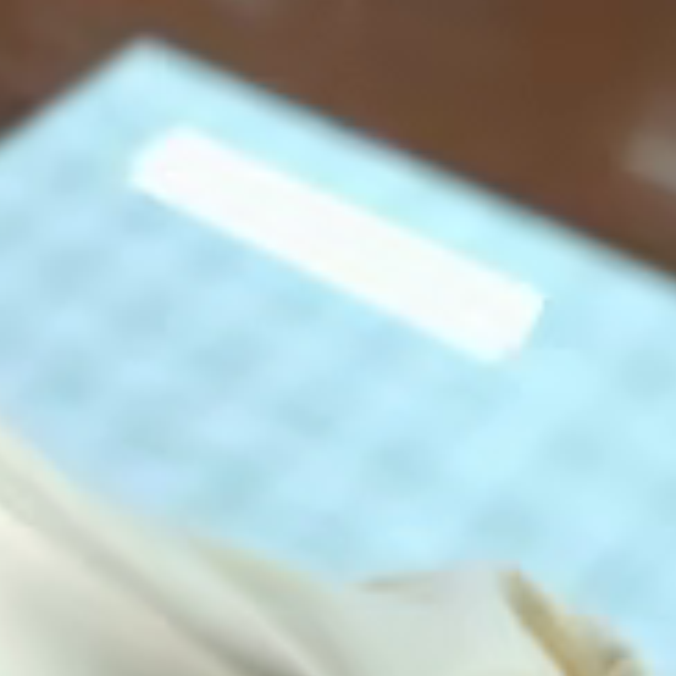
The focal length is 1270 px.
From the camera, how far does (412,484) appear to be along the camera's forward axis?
0.733 meters

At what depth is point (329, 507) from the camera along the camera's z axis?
72.7cm

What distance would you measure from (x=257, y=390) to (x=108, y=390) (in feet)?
0.312

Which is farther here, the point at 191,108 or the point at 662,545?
the point at 191,108

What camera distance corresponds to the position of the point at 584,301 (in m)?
0.815

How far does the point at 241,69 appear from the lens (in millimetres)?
1009

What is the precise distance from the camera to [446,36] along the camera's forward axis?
101.3cm

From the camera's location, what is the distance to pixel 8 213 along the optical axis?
3.023 feet

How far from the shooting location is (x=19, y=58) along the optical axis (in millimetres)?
1045

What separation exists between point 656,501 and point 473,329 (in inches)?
6.50

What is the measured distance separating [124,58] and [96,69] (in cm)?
2.3

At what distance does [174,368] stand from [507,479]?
224 millimetres

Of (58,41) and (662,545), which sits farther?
(58,41)

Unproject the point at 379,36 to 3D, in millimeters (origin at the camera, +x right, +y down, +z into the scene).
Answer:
(32, -231, 1021)

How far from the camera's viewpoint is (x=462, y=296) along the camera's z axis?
827 millimetres

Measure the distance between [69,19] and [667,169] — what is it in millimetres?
500

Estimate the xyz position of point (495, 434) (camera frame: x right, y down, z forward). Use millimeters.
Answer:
(94, 57, 752)

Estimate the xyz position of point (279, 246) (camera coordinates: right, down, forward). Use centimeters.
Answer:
(-3.9, -6.1, 87.3)

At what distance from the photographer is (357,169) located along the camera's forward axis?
3.014ft

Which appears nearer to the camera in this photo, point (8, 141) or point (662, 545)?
point (662, 545)

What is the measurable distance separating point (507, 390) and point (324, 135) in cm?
27.1
